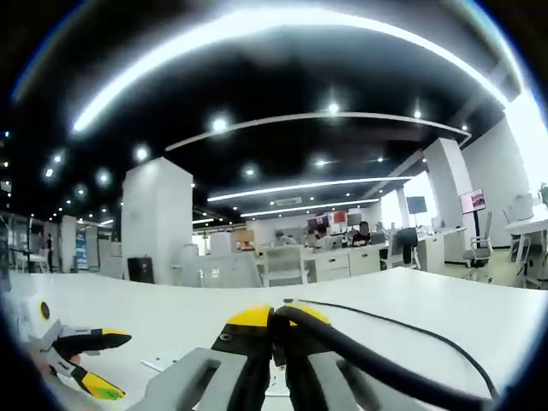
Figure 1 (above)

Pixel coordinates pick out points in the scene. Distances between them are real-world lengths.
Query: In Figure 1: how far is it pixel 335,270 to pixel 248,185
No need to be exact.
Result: 3.8 meters.
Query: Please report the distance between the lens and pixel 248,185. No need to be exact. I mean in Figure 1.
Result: 5.1 meters.
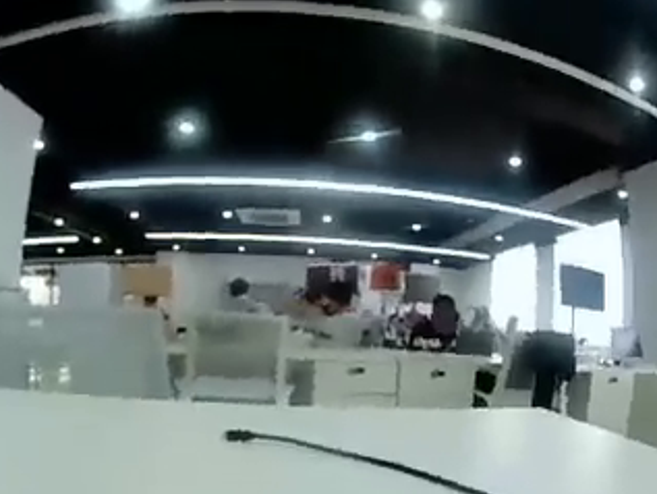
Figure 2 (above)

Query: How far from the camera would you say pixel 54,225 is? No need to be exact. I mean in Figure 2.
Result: 5.0 meters.
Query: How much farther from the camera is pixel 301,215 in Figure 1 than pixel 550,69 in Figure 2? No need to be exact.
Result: 2.4 meters.
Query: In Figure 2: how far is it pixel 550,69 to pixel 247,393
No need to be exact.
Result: 3.0 meters.
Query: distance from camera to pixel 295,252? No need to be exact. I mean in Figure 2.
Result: 5.4 meters.
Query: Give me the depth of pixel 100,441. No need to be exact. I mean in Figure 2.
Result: 0.4 meters.
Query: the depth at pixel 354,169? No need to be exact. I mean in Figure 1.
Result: 4.6 meters.
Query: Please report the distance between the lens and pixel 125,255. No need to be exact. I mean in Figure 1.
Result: 2.2 meters.
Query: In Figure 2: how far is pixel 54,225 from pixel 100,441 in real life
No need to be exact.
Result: 5.7 meters.
